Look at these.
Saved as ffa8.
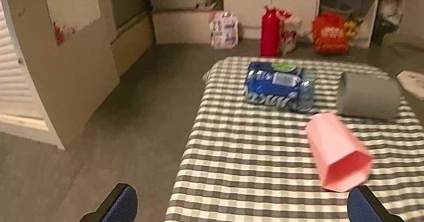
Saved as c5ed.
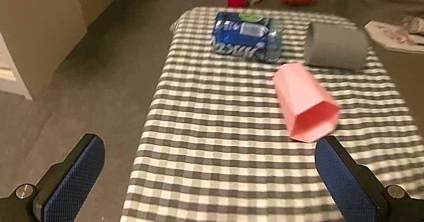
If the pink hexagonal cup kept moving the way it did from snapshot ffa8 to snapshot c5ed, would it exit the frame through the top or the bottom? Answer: The top
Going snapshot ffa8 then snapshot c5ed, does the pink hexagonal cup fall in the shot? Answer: No
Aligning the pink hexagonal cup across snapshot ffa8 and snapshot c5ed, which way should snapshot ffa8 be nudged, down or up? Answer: Up
